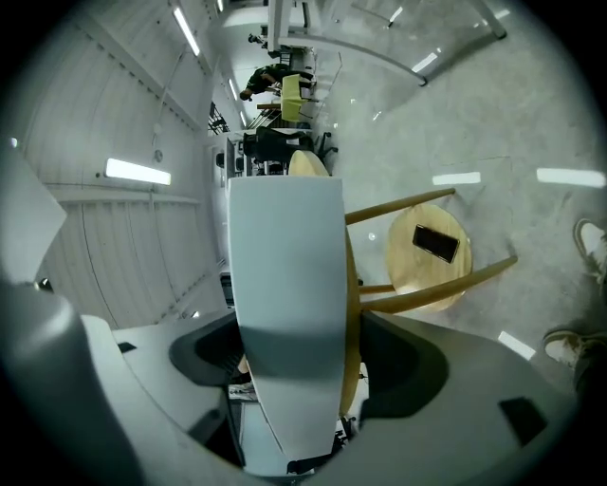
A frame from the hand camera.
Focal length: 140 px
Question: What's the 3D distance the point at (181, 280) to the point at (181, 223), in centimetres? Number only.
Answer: 114

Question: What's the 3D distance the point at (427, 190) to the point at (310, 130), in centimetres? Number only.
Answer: 289

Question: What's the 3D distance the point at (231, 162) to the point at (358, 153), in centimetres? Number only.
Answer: 271

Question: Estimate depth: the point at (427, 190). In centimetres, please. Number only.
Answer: 62

